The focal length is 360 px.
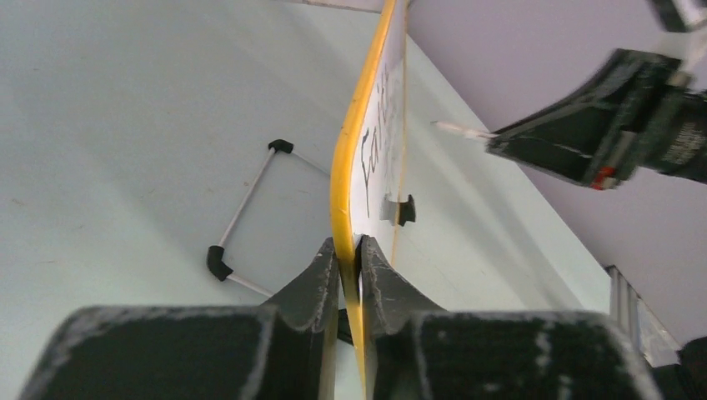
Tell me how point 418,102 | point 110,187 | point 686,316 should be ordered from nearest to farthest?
point 110,187 → point 418,102 → point 686,316

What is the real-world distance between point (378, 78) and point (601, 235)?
0.766 m

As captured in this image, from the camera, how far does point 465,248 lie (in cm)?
46.2

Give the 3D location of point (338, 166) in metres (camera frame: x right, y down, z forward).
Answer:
(-0.006, -0.011, 0.118)

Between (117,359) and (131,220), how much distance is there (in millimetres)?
248

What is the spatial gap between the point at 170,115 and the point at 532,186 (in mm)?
686

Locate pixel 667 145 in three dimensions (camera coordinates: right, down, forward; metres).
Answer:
(0.226, -0.040, 0.258)

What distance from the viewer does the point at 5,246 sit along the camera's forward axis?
0.196 m

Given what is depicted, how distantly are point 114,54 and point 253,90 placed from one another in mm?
127

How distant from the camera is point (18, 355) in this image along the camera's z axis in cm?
17.6

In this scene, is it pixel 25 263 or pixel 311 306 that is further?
pixel 25 263

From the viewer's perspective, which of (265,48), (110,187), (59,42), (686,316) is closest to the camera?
(110,187)

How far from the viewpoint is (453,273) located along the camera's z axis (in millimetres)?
418

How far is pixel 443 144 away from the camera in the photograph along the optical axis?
592mm

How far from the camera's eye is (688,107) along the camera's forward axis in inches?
9.82

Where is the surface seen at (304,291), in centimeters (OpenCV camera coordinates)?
(-1.3, 2.3, 8.9)

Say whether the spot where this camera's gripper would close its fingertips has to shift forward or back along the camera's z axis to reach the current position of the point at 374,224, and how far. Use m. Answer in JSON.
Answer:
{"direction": "forward", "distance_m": 0.033}

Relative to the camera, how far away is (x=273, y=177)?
0.336 metres

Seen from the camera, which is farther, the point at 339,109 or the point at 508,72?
the point at 508,72

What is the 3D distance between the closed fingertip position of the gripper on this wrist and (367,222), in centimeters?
1.3

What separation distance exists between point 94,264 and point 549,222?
707 mm

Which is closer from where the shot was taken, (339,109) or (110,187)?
(110,187)

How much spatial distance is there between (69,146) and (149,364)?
0.283 m

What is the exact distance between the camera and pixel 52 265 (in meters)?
0.203

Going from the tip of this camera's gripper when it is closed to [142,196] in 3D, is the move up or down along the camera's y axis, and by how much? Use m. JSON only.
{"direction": "up", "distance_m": 0.022}

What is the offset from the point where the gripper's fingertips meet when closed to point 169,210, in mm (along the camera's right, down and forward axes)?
(-135, -12, 112)

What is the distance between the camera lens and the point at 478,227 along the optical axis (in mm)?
513
